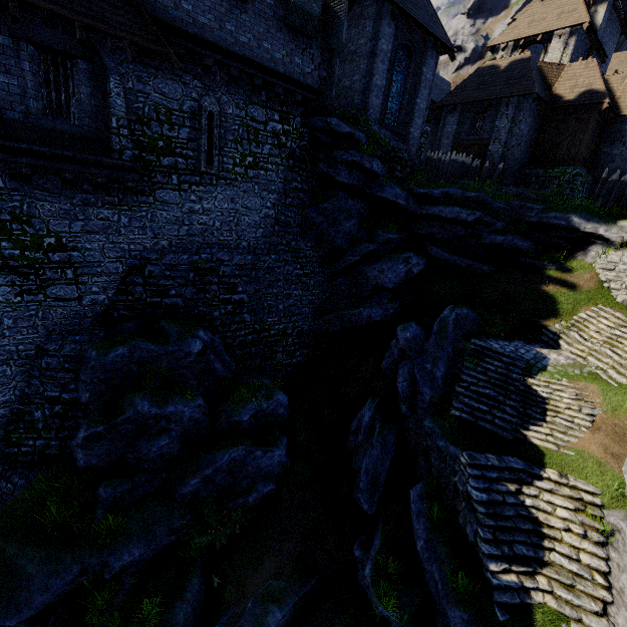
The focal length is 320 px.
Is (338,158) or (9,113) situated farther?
(338,158)

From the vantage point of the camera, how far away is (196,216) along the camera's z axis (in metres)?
13.2

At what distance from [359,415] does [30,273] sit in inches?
543

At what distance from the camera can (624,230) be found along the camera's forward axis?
15969mm

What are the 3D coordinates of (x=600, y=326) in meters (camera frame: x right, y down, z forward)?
(13.47, 0.61, 15.05)

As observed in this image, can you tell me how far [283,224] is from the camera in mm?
15714

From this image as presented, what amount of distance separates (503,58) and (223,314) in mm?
26386

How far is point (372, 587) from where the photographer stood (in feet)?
33.7

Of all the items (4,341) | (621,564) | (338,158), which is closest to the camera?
(621,564)

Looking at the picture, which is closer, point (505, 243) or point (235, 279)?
point (235, 279)

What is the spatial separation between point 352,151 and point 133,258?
10.7 m

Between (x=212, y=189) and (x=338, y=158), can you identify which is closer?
(x=212, y=189)

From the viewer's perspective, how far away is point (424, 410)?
13.3 metres

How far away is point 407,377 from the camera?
14225 millimetres

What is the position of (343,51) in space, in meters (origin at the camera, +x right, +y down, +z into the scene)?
(1.54, -13.39, 16.40)

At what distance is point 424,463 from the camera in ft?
41.9

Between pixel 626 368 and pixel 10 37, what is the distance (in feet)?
75.8

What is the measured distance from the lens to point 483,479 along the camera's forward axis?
10.2 m

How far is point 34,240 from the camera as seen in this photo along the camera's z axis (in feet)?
33.9

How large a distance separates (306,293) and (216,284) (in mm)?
5060

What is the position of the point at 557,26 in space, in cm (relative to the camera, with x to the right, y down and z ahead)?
(1777, -2092, 2334)

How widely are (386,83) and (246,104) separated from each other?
8427 millimetres

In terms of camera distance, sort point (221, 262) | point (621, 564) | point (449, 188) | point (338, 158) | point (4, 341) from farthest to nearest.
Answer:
point (449, 188)
point (338, 158)
point (221, 262)
point (4, 341)
point (621, 564)
